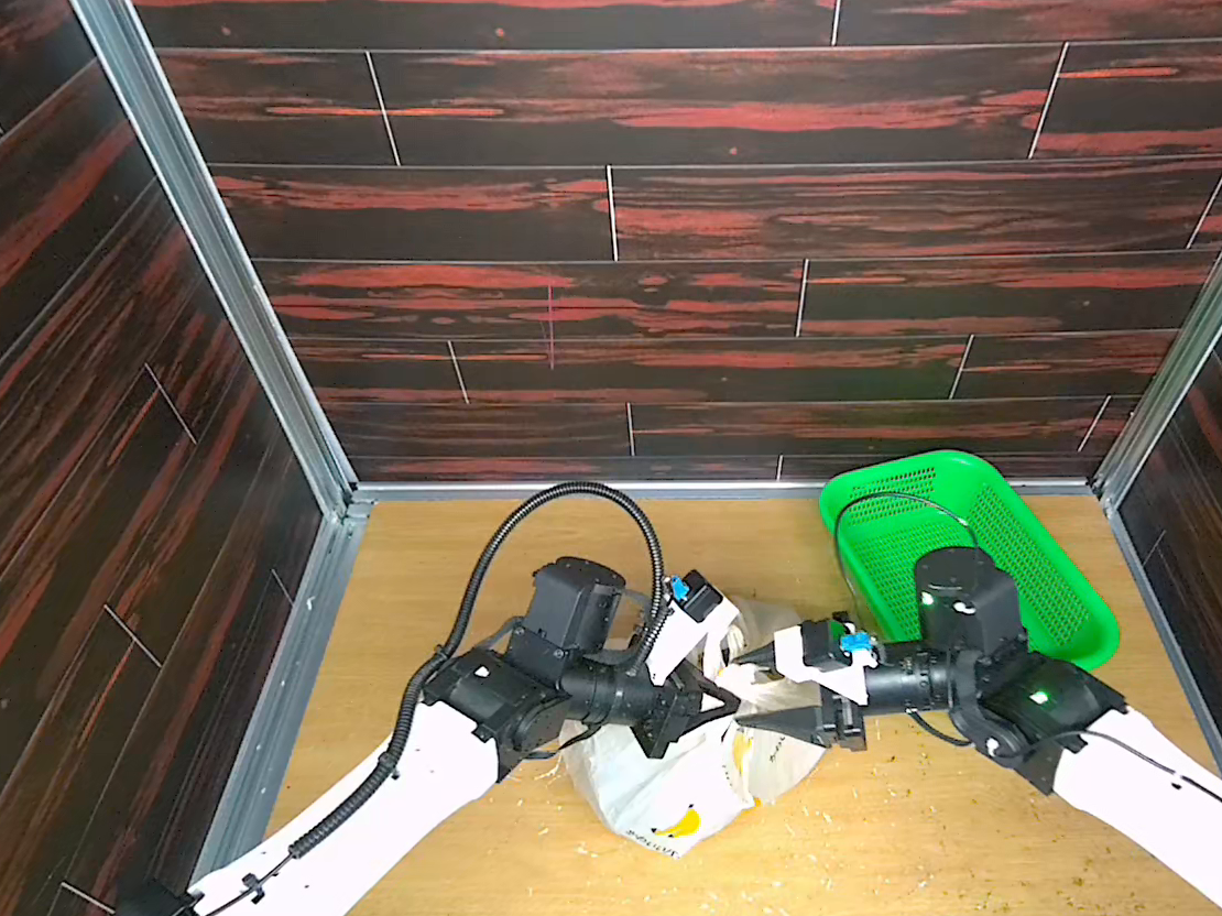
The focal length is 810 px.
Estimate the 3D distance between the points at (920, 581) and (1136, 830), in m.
0.21
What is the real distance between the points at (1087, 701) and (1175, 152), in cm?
67.5
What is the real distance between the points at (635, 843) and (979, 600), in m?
0.42
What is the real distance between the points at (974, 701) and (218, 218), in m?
0.95
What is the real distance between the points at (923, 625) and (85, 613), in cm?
75.1
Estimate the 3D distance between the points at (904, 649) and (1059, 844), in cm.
43.2
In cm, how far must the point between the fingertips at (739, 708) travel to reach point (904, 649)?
17.1
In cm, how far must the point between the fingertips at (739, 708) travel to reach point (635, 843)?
17.9
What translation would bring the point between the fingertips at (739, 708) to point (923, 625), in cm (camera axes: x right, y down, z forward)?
12.9, -8.3, -12.8
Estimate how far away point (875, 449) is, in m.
1.20
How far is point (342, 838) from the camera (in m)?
0.46
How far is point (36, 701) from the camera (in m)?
0.69
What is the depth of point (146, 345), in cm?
83.5
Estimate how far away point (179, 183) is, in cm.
86.7
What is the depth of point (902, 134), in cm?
84.7
